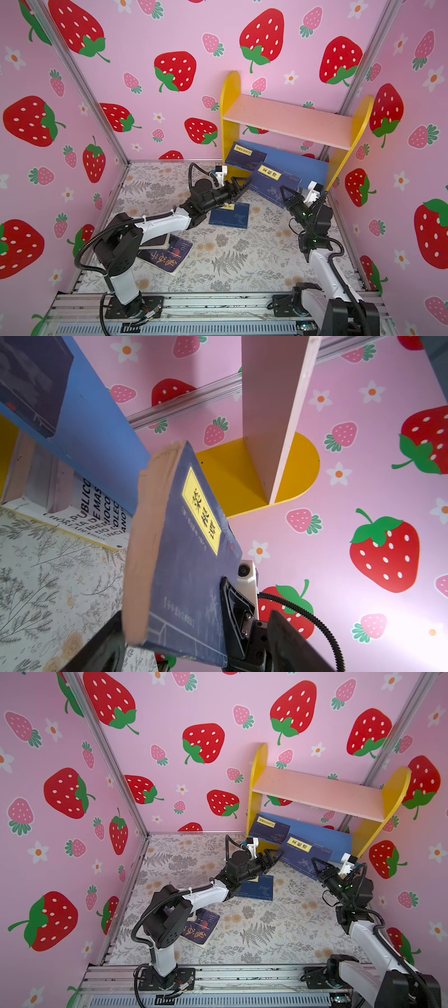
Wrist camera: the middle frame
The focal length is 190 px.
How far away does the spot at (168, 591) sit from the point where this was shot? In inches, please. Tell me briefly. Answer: 3.7 inches, roughly.
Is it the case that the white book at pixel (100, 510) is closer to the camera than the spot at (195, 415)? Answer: Yes.
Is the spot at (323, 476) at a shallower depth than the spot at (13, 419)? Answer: No.
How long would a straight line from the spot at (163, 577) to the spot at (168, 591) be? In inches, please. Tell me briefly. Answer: About 0.3 inches, straight-line.
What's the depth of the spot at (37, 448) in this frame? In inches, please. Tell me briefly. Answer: 9.7 inches.
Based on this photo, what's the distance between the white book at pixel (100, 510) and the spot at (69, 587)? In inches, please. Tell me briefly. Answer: About 5.5 inches apart.
